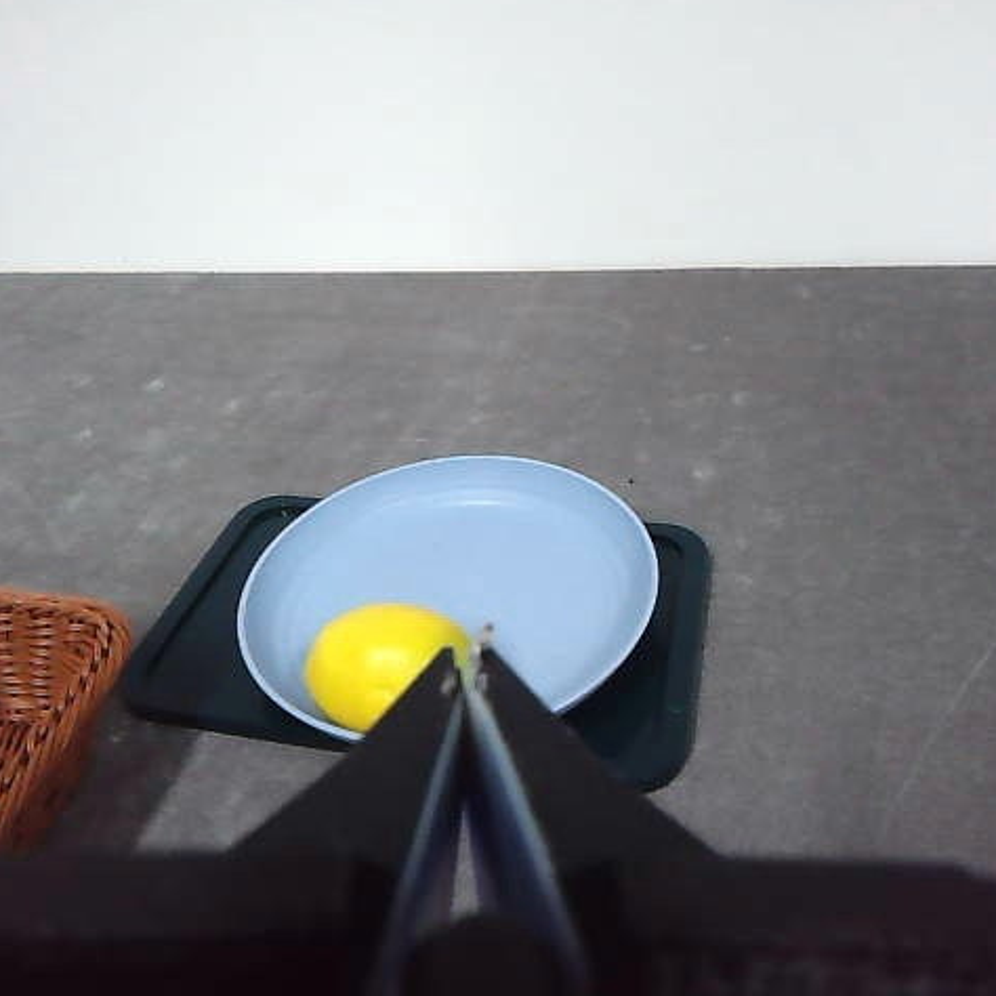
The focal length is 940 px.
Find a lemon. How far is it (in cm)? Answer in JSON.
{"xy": [377, 660], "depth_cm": 37.6}
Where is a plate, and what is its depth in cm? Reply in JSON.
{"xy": [492, 543], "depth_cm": 49.8}
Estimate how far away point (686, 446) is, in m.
0.57
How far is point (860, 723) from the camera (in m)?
0.40
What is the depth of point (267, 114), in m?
0.79
